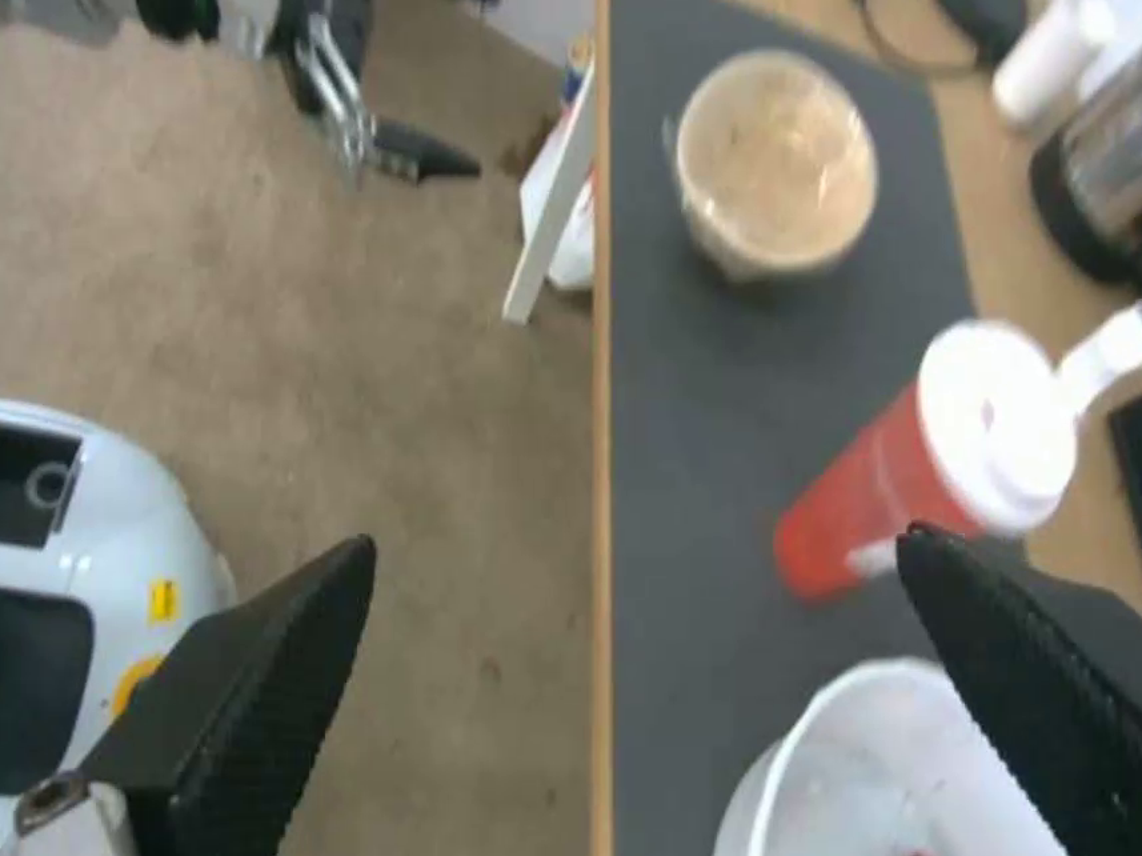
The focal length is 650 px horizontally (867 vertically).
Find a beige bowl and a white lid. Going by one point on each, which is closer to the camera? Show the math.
Beige bowl: pixel (774, 160), depth ≈ 57.3 cm
White lid: pixel (1004, 424), depth ≈ 32.3 cm
Comparison: 32.3 < 57.3
Closer: white lid
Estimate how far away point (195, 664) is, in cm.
8.5
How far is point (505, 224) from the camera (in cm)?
151.1
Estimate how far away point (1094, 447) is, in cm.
66.3
